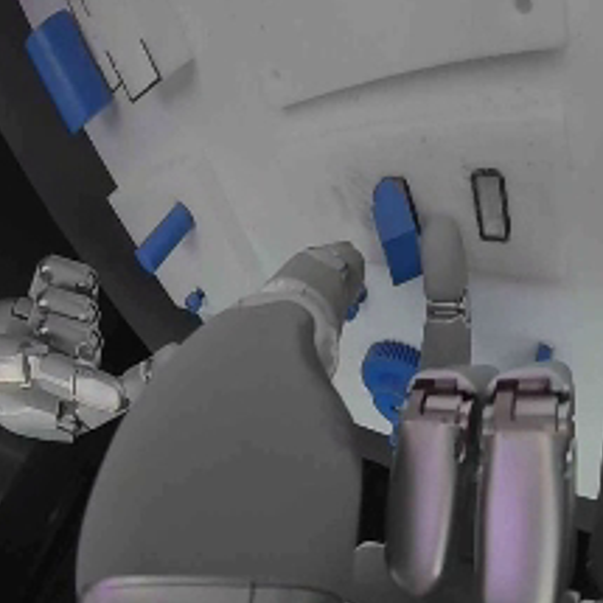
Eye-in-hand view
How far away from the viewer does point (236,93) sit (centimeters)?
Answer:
16.8 centimeters
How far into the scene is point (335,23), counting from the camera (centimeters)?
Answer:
11.1 centimeters
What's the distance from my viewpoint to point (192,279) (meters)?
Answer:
0.292 meters
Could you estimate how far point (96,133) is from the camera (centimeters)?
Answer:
28.3 centimeters
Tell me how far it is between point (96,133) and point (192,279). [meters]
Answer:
0.129 meters
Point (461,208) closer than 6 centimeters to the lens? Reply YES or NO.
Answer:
NO
